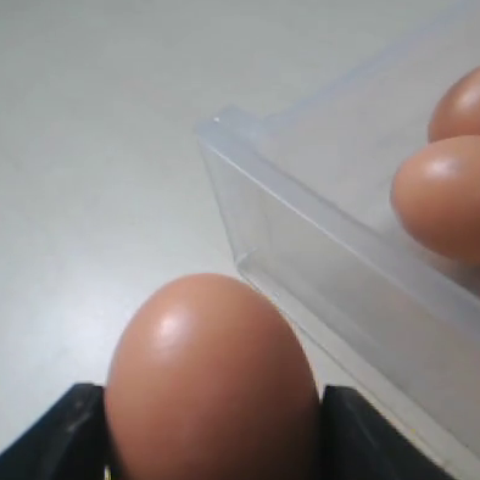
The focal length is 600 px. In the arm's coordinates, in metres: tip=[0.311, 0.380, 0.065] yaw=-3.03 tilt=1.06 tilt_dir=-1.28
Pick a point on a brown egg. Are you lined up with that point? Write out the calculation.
Brown egg: pixel (211, 398)
Going straight down, the gripper lands at: (216, 425)
Offset right in the image: about 0.006 m
Offset up in the image: about -0.006 m (measured parallel to the ground, though from here the point appears above the landing spot)
Image right, in the arm's axes = (cos(yaw), sin(yaw)) = (cos(-3.03), sin(-3.03)) = (-0.994, -0.111)
Image up, in the arm's axes = (-sin(yaw), cos(yaw)) = (0.111, -0.994)
Move = offset right * image right + offset up * image up = 0.006 * (-0.994, -0.111) + (-0.006) * (0.111, -0.994) = (-0.007, 0.005) m
Goal = tip + move = (0.311, 0.380) + (-0.007, 0.005) = (0.304, 0.385) m
Distance to move = sqrt((-0.007)^2 + 0.005^2) = 0.009 m
Lined up (within 0.02 m)? 0.009 < 0.02, so yes
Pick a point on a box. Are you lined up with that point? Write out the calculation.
Box: pixel (446, 340)
Going straight down, the gripper lands at: (216, 425)
Offset right in the image: about 0.051 m
Offset up in the image: about 0.030 m
Image right, in the arm's axes = (cos(yaw), sin(yaw)) = (cos(-3.03), sin(-3.03)) = (-0.994, -0.111)
Image up, in the arm's axes = (-sin(yaw), cos(yaw)) = (0.111, -0.994)
Move = offset right * image right + offset up * image up = 0.051 * (-0.994, -0.111) + 0.030 * (0.111, -0.994) = (-0.047, -0.035) m
Goal = tip + move = (0.311, 0.380) + (-0.047, -0.035) = (0.264, 0.345) m
Distance to move = sqrt((-0.047)^2 + (-0.035)^2) = 0.059 m
Lined up (within 0.02 m)? 0.059 >= 0.02, so no
